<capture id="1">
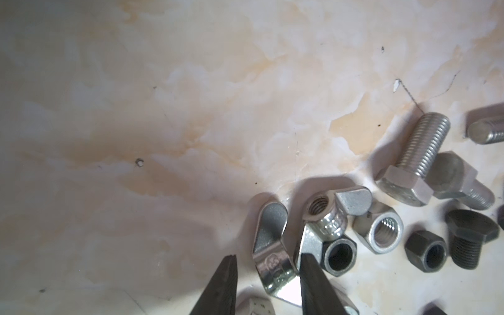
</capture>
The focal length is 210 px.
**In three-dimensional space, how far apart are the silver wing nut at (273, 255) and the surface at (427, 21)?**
The distance is about 15.2 centimeters.

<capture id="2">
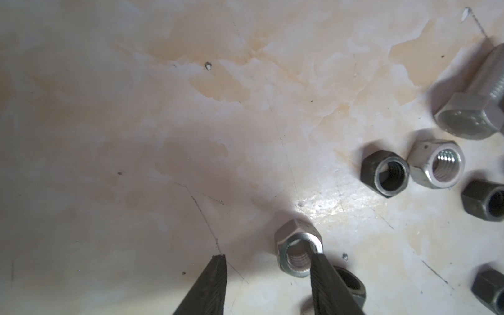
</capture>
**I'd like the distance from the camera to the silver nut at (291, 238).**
Roughly 10.6 centimeters.

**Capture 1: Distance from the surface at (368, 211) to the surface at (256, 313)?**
It's about 7.9 centimeters.

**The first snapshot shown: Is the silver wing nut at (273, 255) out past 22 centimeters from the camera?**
no

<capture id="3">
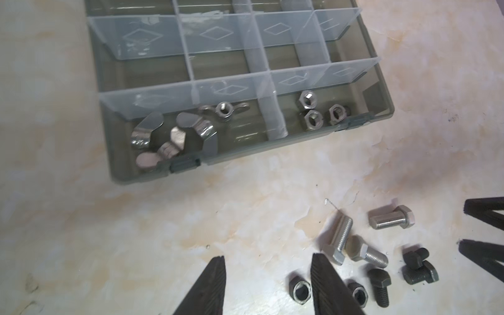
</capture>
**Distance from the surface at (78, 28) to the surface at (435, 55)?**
I'd say 52.0 centimeters.

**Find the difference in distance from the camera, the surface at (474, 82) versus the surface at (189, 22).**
14.3 centimeters.

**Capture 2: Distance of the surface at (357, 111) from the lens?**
Its depth is about 11.0 centimeters.

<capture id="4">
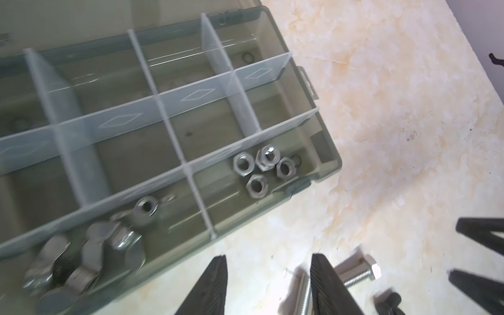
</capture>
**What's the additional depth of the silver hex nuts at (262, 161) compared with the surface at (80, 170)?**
Roughly 5.6 centimeters.

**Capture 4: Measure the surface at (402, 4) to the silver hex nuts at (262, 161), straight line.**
About 40.9 centimeters apart.

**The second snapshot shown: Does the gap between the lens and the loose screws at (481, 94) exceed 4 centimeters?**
yes

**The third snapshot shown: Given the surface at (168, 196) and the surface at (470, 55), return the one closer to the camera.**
The surface at (168, 196), it seems.

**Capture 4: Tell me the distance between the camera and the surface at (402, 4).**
Approximately 36.2 centimeters.

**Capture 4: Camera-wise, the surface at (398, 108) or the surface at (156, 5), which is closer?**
The surface at (156, 5), by the look of it.

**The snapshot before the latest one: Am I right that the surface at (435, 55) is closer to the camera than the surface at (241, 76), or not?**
no

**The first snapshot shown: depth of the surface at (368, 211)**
Depth: 11.6 centimeters.

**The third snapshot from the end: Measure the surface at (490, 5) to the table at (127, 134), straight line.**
About 20.7 centimeters.

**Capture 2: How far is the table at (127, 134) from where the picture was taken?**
Roughly 10.6 centimeters.

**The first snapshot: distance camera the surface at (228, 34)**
Somewhere near 9.7 centimeters.

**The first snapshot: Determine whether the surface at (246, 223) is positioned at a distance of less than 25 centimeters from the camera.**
yes

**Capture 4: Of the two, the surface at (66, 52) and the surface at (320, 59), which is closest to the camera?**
It looks like the surface at (66, 52) is nearer.

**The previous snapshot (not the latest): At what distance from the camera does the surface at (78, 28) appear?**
The camera is 23.2 centimeters from the surface at (78, 28).

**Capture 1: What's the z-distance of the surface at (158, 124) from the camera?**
The camera is 9.8 centimeters from the surface at (158, 124).

